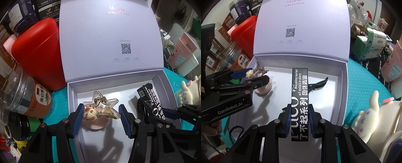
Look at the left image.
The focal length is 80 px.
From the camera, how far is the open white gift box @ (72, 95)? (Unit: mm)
142

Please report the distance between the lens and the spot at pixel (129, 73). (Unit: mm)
145

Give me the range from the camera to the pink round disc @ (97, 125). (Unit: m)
0.129

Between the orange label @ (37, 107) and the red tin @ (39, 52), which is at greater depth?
orange label

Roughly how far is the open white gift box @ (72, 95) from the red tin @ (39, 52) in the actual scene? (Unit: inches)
3.8

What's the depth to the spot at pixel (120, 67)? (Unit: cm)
13.6

